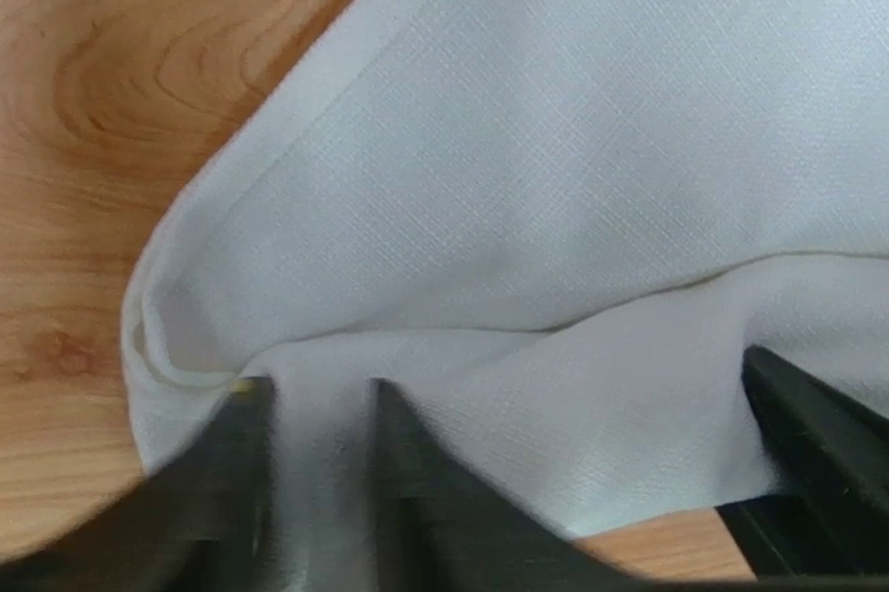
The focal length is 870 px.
- gap between jaw tips and the large plain white fabric napkin seen at column 716, row 107?
a) 2.5 inches
b) 3.6 inches
- b)
